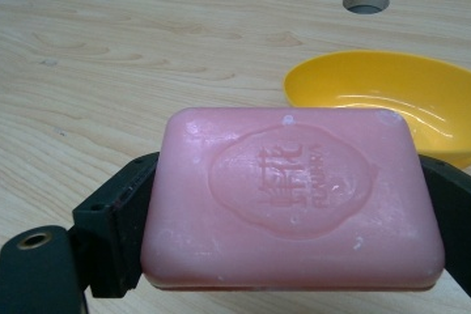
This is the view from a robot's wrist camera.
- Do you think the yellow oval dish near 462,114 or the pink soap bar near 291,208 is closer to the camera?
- the pink soap bar
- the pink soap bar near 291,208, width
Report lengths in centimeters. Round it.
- 5 centimetres
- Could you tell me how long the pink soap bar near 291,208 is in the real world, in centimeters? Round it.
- 7 centimetres
